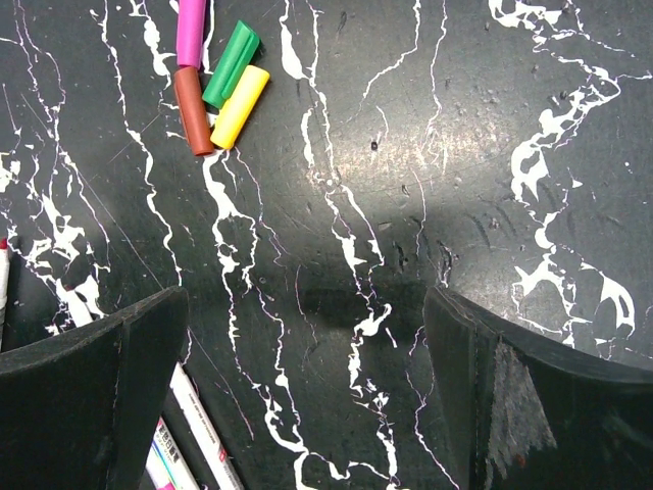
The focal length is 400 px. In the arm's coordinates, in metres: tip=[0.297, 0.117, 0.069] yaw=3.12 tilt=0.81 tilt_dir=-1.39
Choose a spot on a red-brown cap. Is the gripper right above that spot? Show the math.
Red-brown cap: pixel (187, 79)
Spot straight below the gripper: (331, 272)
Gap right in the image: about -0.069 m
Gap up in the image: about 0.095 m
Image right, in the arm's axes = (cos(yaw), sin(yaw)) = (cos(3.12), sin(3.12)) = (-1.000, 0.022)
Image up, in the arm's axes = (-sin(yaw), cos(yaw)) = (-0.022, -1.000)
Move = gap right * image right + gap up * image up = -0.069 * (-1.000, 0.022) + 0.095 * (-0.022, -1.000) = (0.067, -0.097) m
Goal = tip + move = (0.297, 0.117) + (0.067, -0.097) = (0.364, 0.020) m
Length of the move = sqrt(0.067^2 + (-0.097)^2) = 0.118 m
Lined up (within 0.02 m)? 0.118 >= 0.02, so no
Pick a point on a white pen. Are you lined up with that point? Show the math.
White pen: pixel (205, 434)
Spot straight below the gripper: (331, 272)
Gap right in the image: about -0.067 m
Gap up in the image: about -0.089 m
Image right, in the arm's axes = (cos(yaw), sin(yaw)) = (cos(3.12), sin(3.12)) = (-1.000, 0.022)
Image up, in the arm's axes = (-sin(yaw), cos(yaw)) = (-0.022, -1.000)
Move = gap right * image right + gap up * image up = -0.067 * (-1.000, 0.022) + (-0.089) * (-0.022, -1.000) = (0.069, 0.088) m
Goal = tip + move = (0.297, 0.117) + (0.069, 0.088) = (0.366, 0.205) m
Length of the move = sqrt(0.069^2 + 0.088^2) = 0.112 m
Lined up (within 0.02 m)? 0.112 >= 0.02, so no
